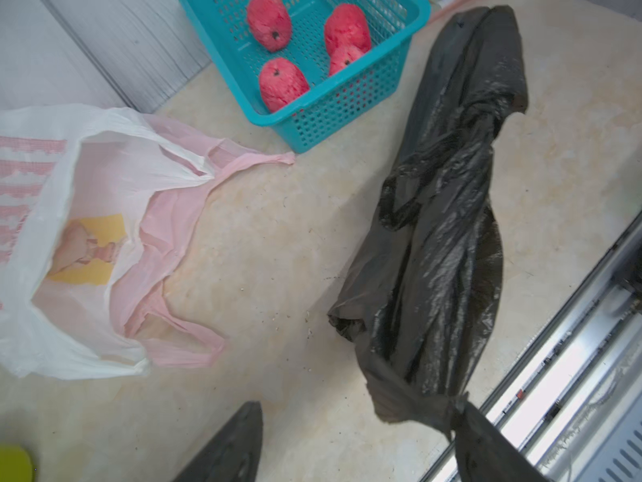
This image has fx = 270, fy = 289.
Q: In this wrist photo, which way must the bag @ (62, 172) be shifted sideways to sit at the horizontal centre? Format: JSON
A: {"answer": "right"}
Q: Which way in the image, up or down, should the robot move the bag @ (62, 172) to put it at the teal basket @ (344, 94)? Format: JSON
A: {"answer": "up"}
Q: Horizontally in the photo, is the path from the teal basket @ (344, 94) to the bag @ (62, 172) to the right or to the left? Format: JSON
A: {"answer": "left"}
